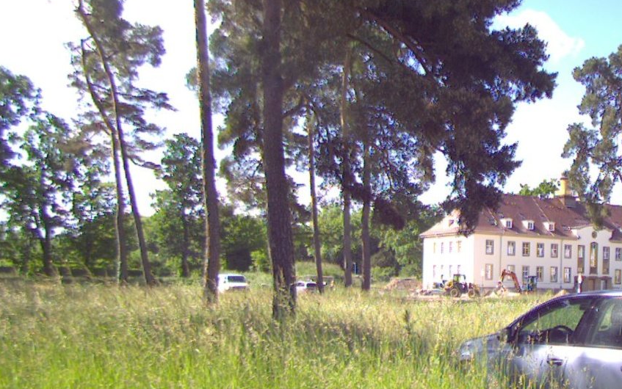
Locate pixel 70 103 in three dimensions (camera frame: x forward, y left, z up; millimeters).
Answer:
(54278, 15820, 5683)

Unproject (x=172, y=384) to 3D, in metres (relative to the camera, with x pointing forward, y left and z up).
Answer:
(4.65, 0.85, -1.15)

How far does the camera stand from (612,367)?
535 centimetres

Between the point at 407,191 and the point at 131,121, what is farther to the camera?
the point at 131,121

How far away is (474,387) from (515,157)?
6.01 metres

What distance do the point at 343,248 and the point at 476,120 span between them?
31426 mm

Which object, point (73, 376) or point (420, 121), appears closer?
point (73, 376)

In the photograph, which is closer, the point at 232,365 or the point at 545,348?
the point at 232,365

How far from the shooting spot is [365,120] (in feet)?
29.1

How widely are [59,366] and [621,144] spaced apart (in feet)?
201

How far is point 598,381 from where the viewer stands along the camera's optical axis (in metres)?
5.42

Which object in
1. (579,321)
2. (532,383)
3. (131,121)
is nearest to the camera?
(532,383)

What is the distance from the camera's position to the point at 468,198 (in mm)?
10171

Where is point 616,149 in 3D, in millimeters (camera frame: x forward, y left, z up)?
(59610, -26191, 4025)

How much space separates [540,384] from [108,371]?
3.22 metres

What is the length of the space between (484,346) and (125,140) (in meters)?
52.4

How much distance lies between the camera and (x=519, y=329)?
5601mm

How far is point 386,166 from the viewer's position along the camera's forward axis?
53721 millimetres

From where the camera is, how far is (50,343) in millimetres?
5263

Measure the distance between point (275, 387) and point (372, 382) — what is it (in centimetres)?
69

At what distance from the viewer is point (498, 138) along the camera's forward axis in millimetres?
10808

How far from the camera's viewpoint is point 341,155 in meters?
14.1

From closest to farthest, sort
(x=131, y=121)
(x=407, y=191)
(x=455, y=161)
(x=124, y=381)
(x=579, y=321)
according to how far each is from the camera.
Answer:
(x=124, y=381) → (x=579, y=321) → (x=455, y=161) → (x=407, y=191) → (x=131, y=121)
